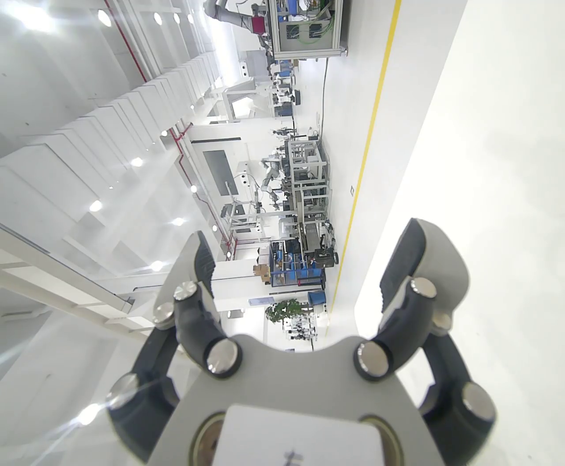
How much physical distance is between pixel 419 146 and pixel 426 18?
151.2 cm

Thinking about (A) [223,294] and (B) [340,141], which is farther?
(A) [223,294]

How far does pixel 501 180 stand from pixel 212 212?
7.094m

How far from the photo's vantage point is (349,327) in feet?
11.507

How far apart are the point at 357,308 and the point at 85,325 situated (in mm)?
5603

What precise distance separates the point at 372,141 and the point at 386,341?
2.330m

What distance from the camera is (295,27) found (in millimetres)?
2256

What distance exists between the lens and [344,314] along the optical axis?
152.05 inches

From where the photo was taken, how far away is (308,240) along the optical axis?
4.712 meters

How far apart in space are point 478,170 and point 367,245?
2373mm

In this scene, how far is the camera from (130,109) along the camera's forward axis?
3236 millimetres

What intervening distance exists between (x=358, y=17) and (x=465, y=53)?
265.5cm

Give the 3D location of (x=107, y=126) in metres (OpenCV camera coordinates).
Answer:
(-2.847, -1.351, 2.907)

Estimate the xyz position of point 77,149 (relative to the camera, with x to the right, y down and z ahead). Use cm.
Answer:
(-293.7, -89.9, 259.5)

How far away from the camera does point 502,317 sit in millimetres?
217

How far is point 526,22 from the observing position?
17.1 centimetres

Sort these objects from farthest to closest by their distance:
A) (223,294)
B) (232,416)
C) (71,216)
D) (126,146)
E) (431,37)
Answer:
(223,294)
(126,146)
(71,216)
(431,37)
(232,416)

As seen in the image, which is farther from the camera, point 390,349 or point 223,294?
point 223,294

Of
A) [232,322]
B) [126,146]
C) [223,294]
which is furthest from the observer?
[232,322]

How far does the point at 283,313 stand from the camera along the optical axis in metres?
5.959

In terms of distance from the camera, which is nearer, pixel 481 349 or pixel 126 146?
pixel 481 349

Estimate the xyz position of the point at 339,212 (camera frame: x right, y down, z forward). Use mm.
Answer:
(745, -100, 3708)

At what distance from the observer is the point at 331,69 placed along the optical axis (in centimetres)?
310.1
